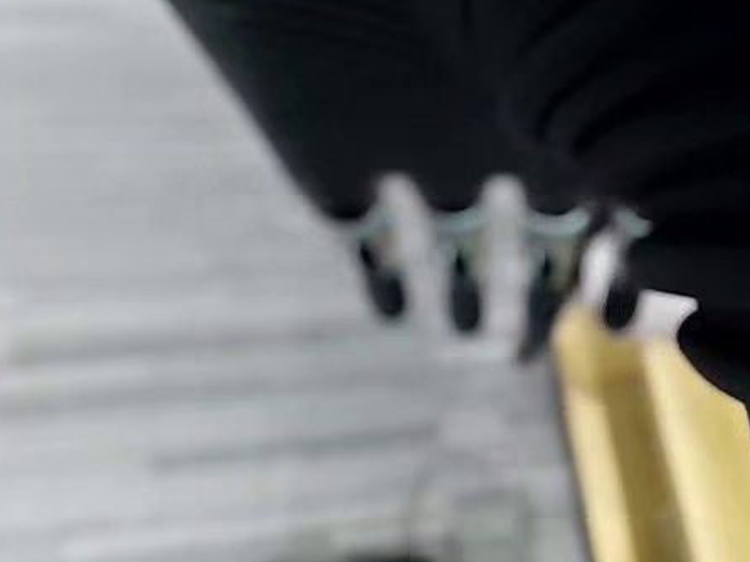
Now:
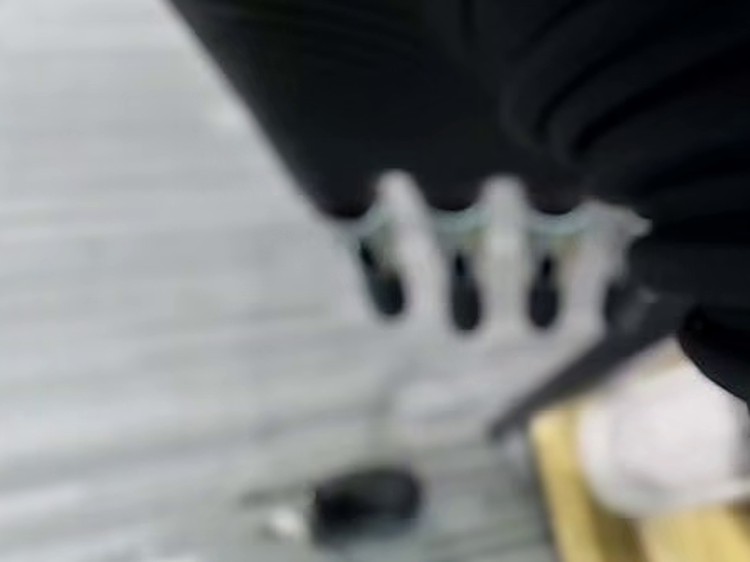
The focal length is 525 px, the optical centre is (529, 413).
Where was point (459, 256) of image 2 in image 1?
on the gripper
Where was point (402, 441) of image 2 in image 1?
[431, 356]
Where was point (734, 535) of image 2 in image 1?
hidden
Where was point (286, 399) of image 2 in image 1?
[330, 309]
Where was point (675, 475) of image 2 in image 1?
hidden
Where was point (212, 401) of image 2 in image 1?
[264, 305]
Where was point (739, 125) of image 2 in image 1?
on the gripper
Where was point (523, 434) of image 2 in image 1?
[545, 360]
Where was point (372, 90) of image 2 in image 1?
on the gripper
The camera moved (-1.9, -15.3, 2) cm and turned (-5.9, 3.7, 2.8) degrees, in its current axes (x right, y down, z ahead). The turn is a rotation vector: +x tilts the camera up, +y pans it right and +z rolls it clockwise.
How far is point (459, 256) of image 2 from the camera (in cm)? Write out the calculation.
Same point in image 1: it moves with the camera, so can't triangulate
Depth by eye ≈ 14.5 cm
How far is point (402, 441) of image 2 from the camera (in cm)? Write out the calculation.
Same point in image 1: (431, 356)
Lens distortion: small
With the camera's turn undone = (431, 356) rotated by (5.9, -3.7, -2.8) degrees = (389, 305)
Disparity in y = 305 - 441 = -136 px
Pixels from centre = 305 - 413 = -108 px
Depth = (focal length * move down - pixels from centre * move ahead) / disparity = (525 * (-15.3) - (-108) * 2) / (-136) = (-8032.5 - (-216)) / (-136) = -7816.5 / (-136) = 57.5 cm
